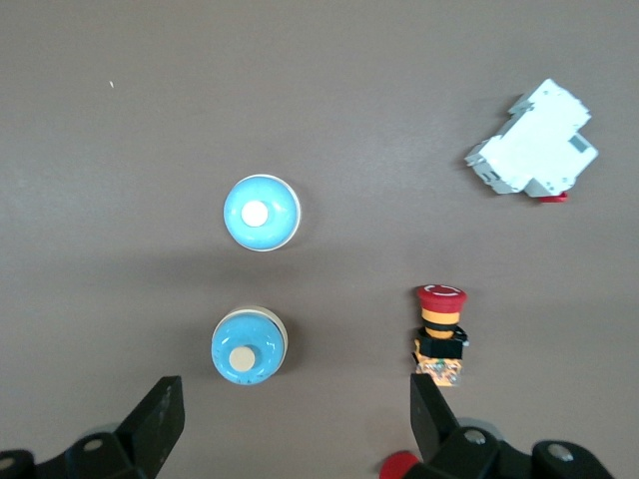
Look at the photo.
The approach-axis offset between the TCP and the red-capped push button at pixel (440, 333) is 13.9 cm.
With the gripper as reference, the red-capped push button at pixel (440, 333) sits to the right.
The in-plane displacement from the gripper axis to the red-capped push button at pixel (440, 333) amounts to 10.7 cm to the right and 3.0 cm down.
